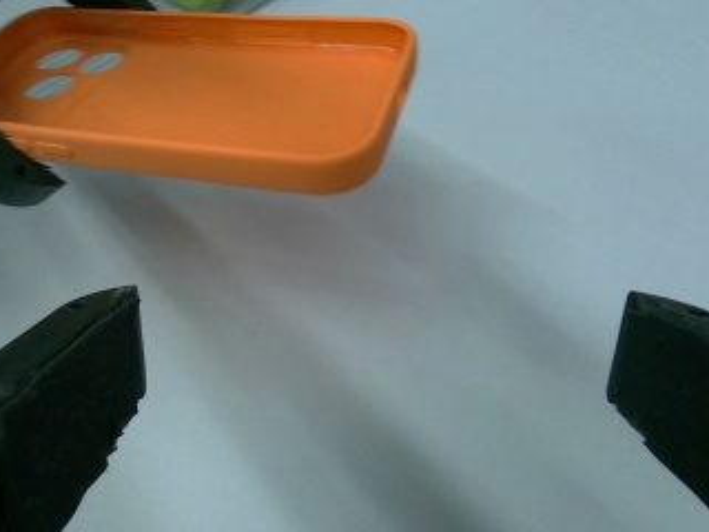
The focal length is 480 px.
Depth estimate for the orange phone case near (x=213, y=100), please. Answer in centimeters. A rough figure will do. Roughly 15 cm
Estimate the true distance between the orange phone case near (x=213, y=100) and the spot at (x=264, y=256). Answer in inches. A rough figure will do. Roughly 3 in
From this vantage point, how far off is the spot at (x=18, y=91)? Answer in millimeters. Roughly 171 mm
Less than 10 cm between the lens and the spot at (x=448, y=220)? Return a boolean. False
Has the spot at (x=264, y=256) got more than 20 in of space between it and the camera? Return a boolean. False
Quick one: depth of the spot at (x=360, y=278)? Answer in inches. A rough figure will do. Roughly 8 in
